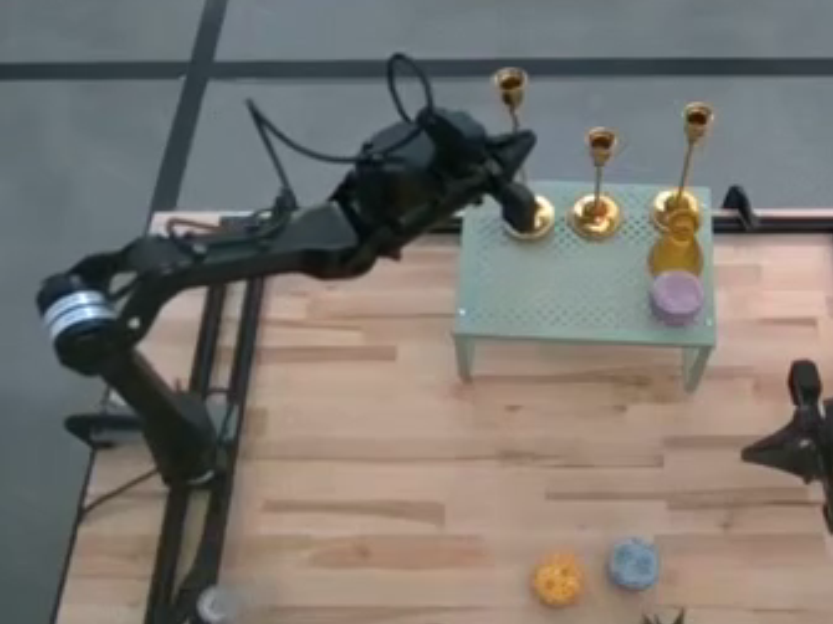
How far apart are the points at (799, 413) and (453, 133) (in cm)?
48.0
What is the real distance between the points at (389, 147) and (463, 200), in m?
0.119
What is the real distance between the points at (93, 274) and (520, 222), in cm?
41.1
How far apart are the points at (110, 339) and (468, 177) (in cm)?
37.3
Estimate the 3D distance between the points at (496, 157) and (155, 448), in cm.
54.4
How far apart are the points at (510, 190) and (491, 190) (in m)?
0.040
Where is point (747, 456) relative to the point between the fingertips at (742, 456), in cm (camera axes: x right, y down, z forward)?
0.4, -0.1, -0.7
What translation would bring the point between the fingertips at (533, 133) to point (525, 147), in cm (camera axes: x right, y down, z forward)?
-0.8, 2.0, -1.1
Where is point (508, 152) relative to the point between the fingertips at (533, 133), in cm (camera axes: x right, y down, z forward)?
-2.7, 3.1, -3.4
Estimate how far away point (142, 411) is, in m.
0.839
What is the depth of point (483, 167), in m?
0.855
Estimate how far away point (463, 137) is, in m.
0.792
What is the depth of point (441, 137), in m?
0.816
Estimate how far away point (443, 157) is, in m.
0.825
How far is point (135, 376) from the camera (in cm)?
78.5
